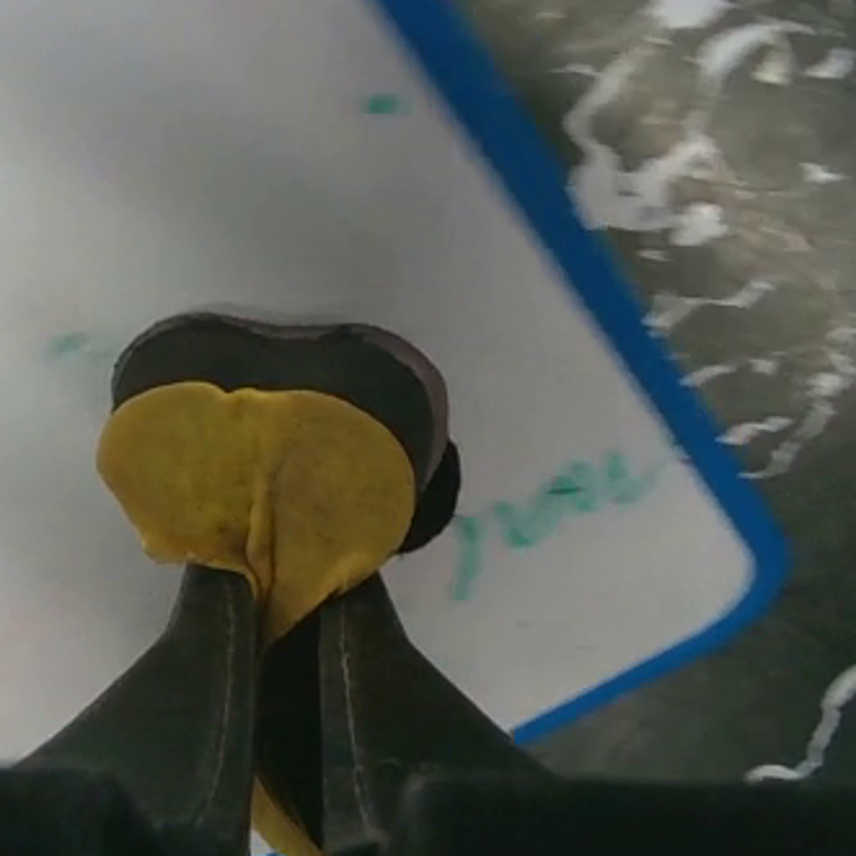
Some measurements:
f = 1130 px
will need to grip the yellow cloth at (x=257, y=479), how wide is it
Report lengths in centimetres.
About 3.0 cm across.
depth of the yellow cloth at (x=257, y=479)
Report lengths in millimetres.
Maybe 115 mm.
